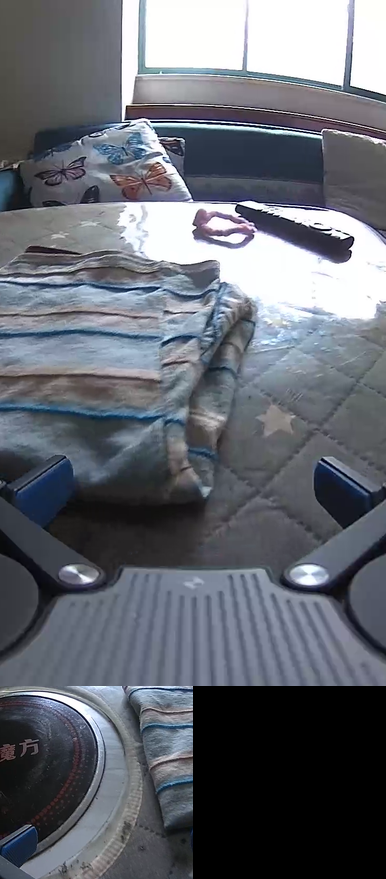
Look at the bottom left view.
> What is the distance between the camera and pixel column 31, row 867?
Depth: 15.6 centimetres.
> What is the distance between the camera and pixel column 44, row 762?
Depth: 22.3 centimetres.
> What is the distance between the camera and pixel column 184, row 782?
Depth: 17.4 centimetres.
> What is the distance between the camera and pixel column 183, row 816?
Depth: 16.2 centimetres.
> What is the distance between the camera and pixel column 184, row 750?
Depth: 19.2 centimetres.
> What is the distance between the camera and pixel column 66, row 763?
Depth: 22.2 centimetres.
